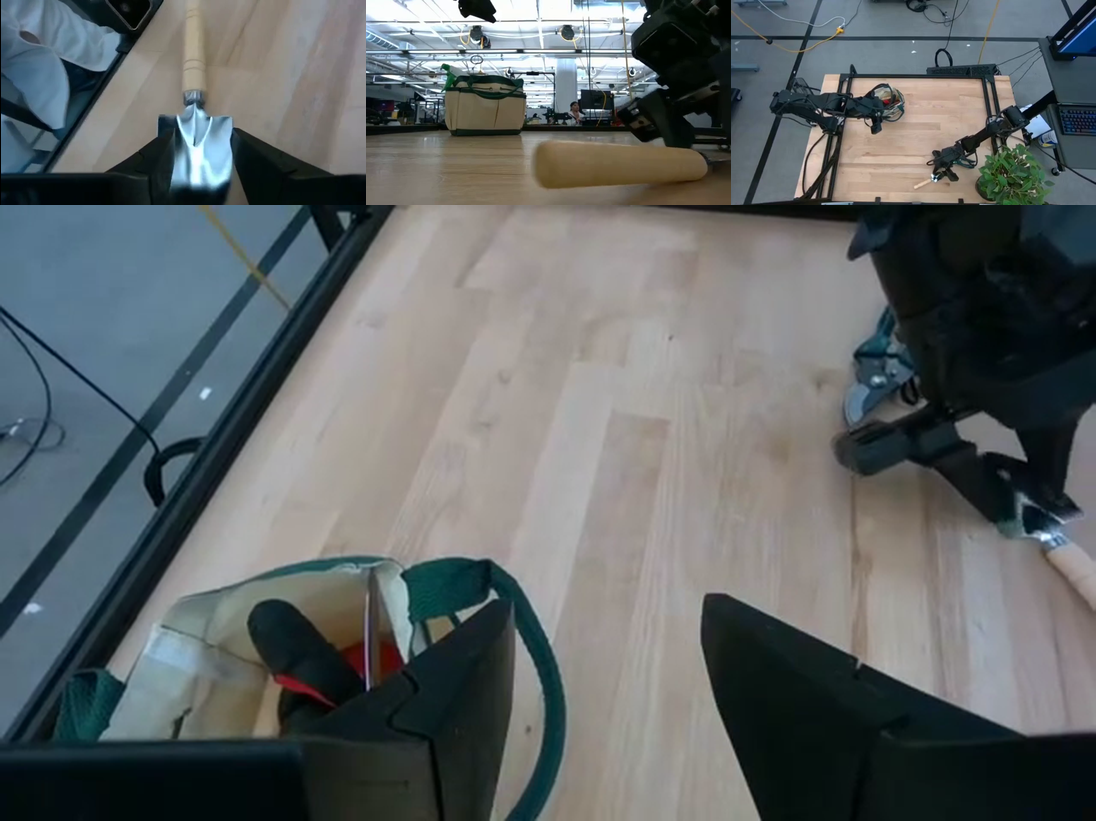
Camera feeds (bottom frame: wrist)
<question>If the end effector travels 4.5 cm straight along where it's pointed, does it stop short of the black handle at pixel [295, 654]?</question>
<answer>Yep</answer>
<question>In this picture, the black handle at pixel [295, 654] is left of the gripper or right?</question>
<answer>Left</answer>
